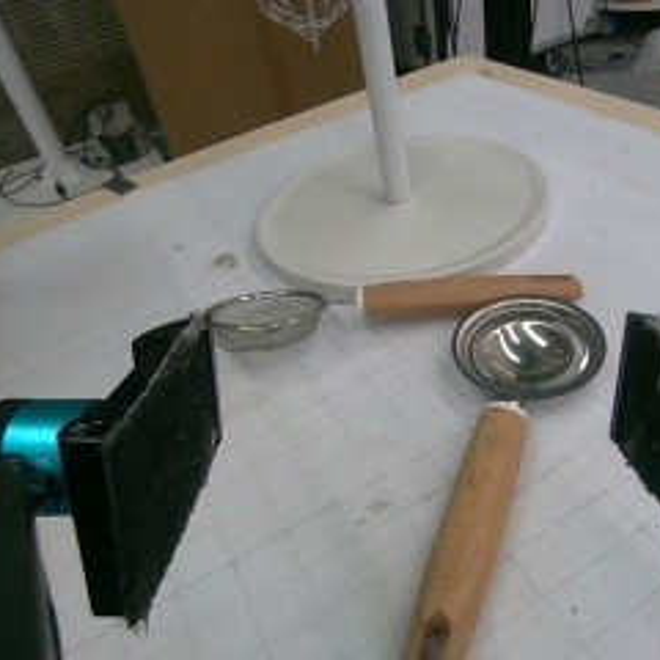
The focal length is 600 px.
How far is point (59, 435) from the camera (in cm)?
6.7
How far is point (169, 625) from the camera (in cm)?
22.8
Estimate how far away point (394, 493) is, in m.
0.25
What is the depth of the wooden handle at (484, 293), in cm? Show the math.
Actual span ≈ 11.7 cm
Edge pixels: (361, 303), (580, 286)
Span in pixels = √((580 - 361)² + (303 - 286)²) = 220 px
Distance from the camera = focal length · actual span / span in pixels = 600 · 11.7 / 220 = 31.9 cm
